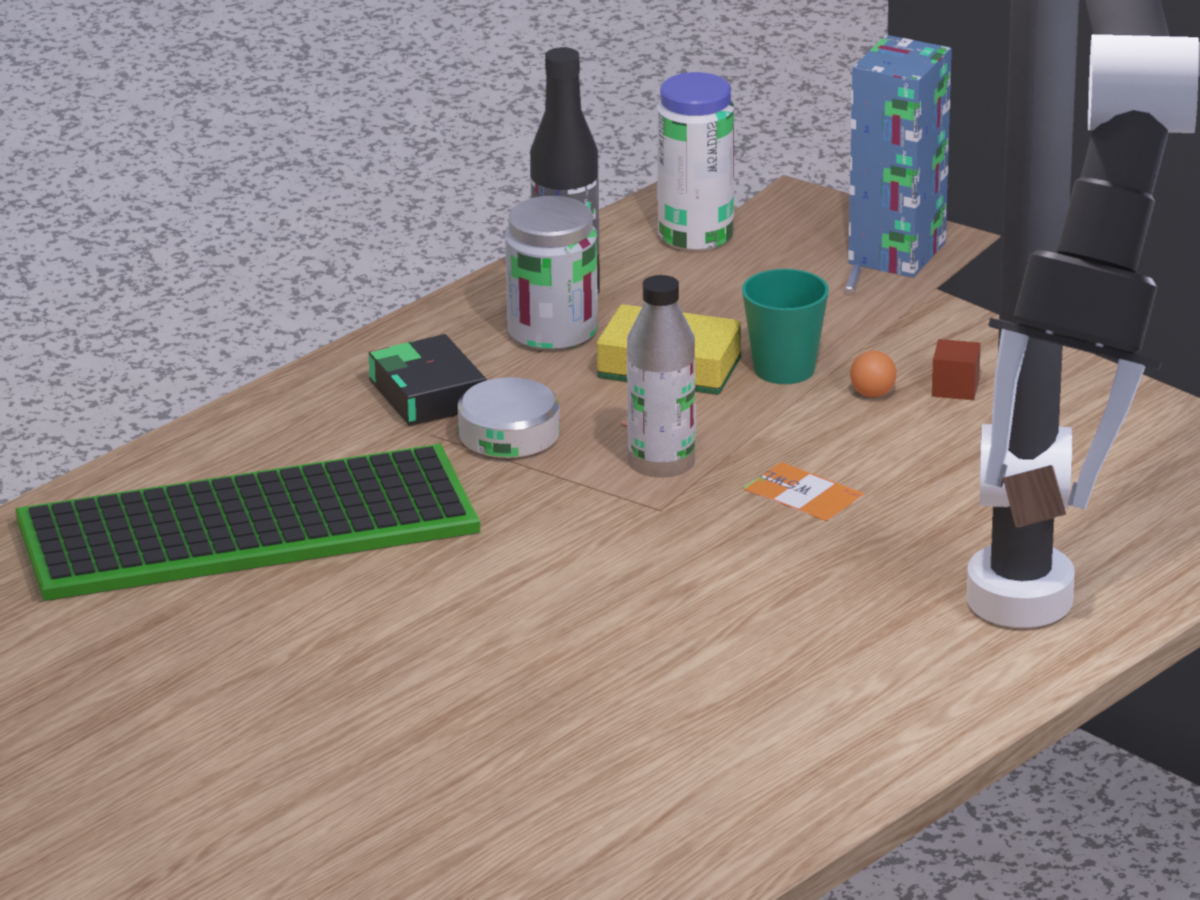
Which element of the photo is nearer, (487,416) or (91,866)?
(91,866)

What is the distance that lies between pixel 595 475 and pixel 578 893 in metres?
0.58

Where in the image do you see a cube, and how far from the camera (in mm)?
[956, 369], 3810 mm

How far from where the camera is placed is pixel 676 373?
144.41 inches

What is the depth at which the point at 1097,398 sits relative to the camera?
3823 millimetres

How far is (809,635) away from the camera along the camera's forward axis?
11.505ft

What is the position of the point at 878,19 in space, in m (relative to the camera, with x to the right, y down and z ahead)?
(0.375, -0.580, 6.054)

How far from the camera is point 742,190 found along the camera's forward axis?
5622mm

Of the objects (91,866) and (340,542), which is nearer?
(91,866)

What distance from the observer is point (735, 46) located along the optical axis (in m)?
5.99

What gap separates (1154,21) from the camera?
2973mm

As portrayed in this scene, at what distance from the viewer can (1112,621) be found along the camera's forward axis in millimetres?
3519

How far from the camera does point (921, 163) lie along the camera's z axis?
396.3cm

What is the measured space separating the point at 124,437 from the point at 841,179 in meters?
1.05

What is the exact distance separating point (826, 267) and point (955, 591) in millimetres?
551

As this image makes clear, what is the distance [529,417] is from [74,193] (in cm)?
201.7

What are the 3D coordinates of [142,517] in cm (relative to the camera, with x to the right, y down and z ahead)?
(-37.0, 5.5, 363.9)

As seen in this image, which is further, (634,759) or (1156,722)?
(1156,722)

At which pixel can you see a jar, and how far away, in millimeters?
[551, 273], 3857 millimeters
